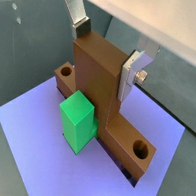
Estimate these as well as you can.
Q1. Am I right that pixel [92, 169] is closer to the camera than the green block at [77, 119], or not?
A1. nope

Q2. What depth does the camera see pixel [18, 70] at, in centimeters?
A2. about 26.4 cm

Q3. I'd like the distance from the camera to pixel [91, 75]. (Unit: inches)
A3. about 5.2 in

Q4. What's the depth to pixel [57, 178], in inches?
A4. about 5.8 in

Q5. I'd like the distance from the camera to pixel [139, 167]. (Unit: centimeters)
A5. about 13.6 cm

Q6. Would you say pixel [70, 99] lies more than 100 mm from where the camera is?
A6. yep

